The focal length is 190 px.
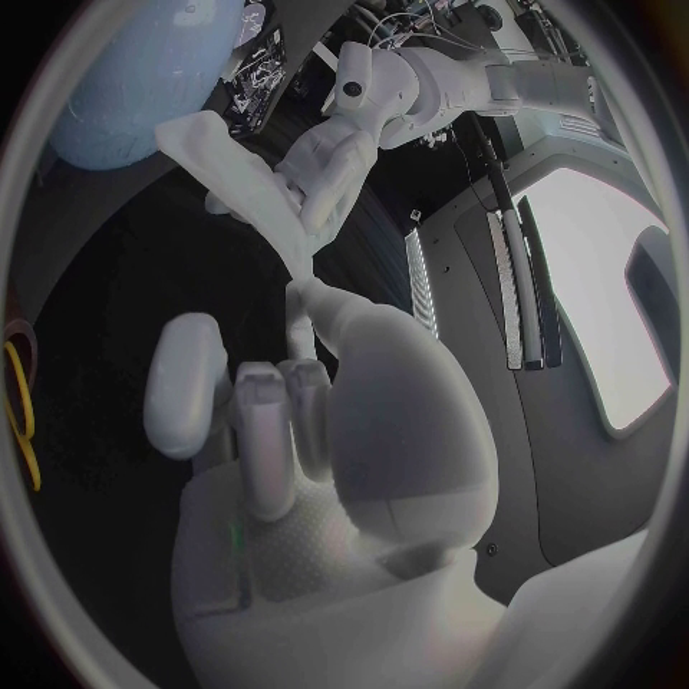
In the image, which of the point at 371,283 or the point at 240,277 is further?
the point at 371,283

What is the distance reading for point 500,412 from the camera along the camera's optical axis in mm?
1100

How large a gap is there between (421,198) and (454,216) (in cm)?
56.8

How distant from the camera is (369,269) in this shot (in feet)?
4.90

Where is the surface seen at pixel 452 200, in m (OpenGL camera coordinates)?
(1.762, 1.778, -2.371)

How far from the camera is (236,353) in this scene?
0.57 meters

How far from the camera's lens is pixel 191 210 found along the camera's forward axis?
1.730ft

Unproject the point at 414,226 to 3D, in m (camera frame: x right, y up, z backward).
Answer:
(1.255, 1.572, -2.858)

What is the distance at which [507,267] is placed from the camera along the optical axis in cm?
37.9

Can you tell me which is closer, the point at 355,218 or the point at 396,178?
the point at 355,218

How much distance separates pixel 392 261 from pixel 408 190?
129.3 cm

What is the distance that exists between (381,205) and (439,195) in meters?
0.98

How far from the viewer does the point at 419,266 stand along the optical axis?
240.4 centimetres

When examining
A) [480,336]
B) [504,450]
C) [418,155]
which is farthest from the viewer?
[418,155]

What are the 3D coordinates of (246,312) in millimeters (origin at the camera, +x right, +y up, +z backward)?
(-329, 89, -635)

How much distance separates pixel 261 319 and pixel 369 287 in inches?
36.48

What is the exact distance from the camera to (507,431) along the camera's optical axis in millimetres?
1007

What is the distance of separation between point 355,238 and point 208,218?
1121mm

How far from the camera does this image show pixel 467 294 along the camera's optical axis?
5.633 ft

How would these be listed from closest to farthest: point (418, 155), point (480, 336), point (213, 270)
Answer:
point (213, 270) < point (480, 336) < point (418, 155)

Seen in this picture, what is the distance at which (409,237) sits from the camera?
112.69 inches

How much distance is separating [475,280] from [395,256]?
0.95m

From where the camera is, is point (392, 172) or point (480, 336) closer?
point (480, 336)
